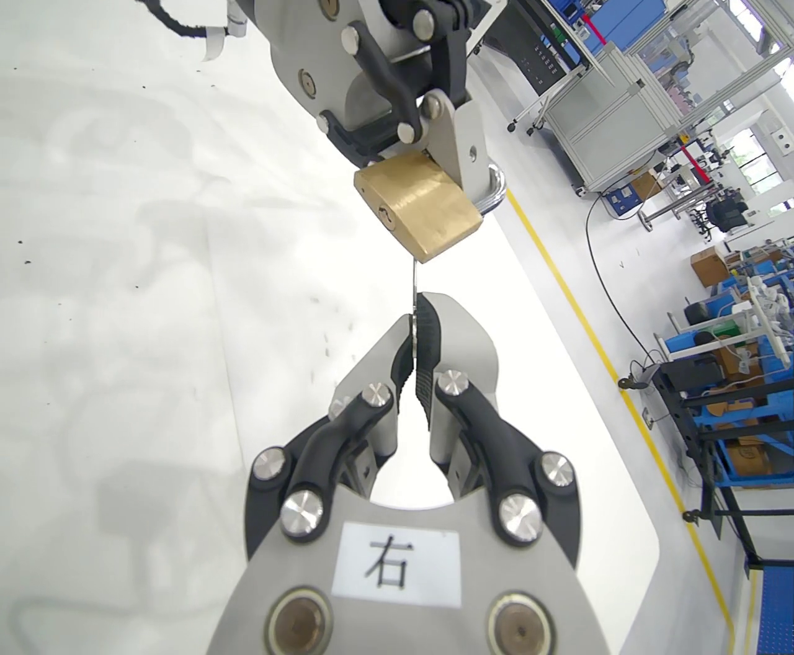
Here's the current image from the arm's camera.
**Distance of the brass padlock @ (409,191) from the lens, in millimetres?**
115 millimetres.

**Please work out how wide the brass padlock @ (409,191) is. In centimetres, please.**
3.3 centimetres.

